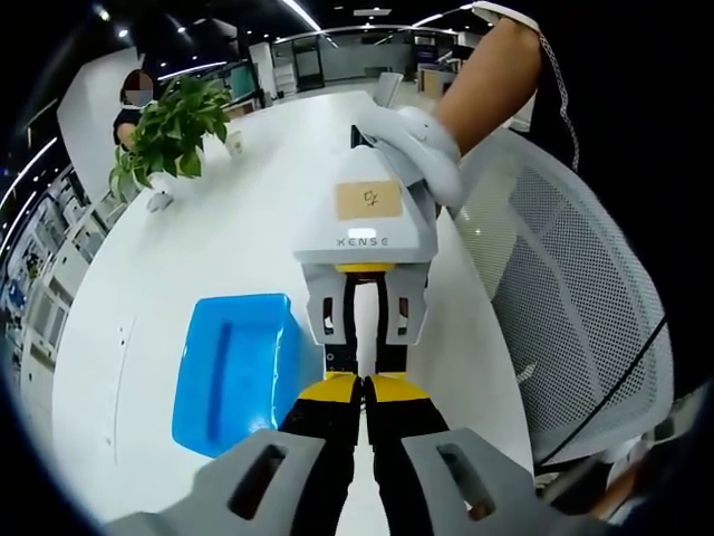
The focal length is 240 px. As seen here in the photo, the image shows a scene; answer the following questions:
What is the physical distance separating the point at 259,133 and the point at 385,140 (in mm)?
983

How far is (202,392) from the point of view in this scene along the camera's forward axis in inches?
7.36

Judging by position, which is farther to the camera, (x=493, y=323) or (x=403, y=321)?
(x=493, y=323)

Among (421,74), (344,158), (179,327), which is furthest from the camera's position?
(421,74)

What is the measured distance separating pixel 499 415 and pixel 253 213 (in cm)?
48.2

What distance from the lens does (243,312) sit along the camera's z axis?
235 mm

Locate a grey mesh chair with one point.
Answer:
[579,313]

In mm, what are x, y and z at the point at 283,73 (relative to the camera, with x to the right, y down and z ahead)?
(-1992, -4991, 4199)

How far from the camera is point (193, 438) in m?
0.143

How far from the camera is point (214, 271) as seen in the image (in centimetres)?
32.0

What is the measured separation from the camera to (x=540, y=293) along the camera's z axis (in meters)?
0.236

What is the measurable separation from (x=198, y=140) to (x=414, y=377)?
0.649 meters

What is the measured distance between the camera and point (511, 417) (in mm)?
165

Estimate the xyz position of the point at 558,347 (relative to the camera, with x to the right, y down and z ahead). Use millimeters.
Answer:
(229, 92, 193)

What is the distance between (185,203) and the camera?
493 mm

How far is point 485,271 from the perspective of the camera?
345 mm

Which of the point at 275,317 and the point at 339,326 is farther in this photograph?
the point at 275,317

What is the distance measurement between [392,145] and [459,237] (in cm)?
26.8
